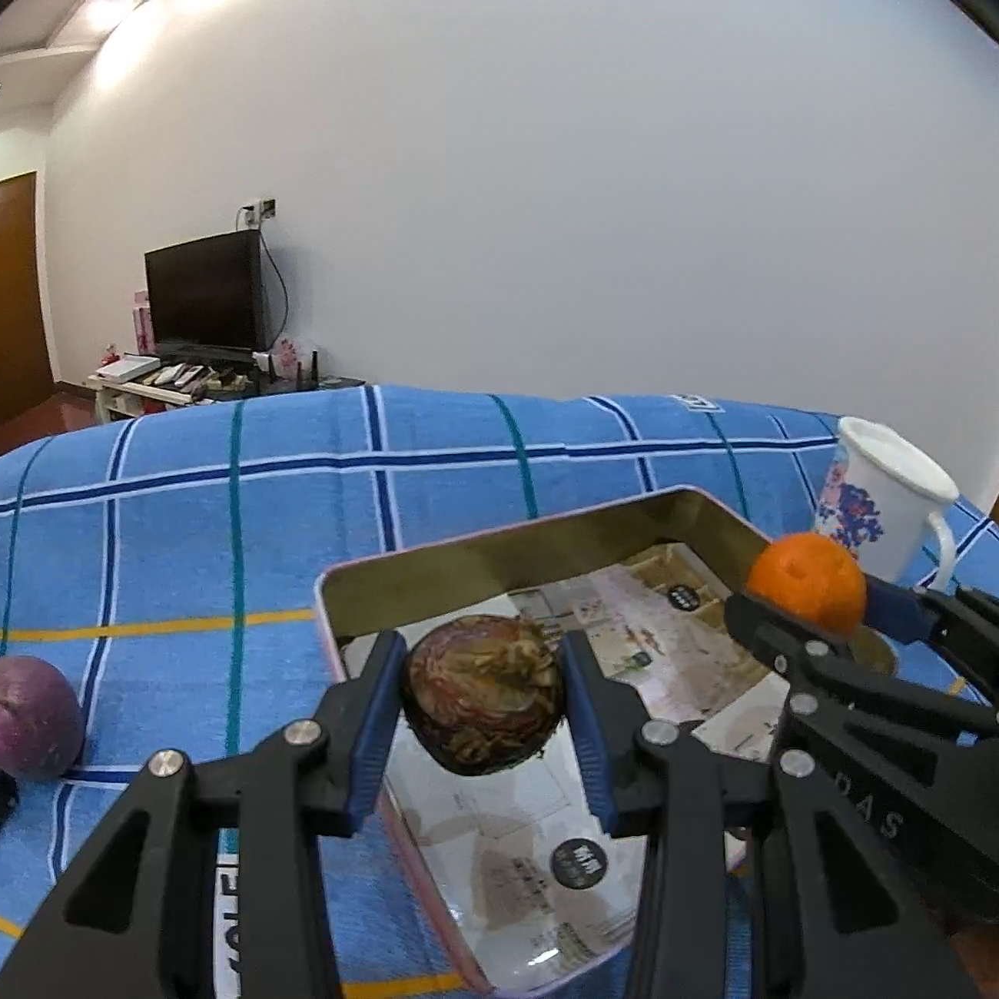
> Point to an open metal tin, then give the depth in inches.
(496, 550), 7.9 inches
> Find the blue checked cloth and give the pixel.
(188, 539)
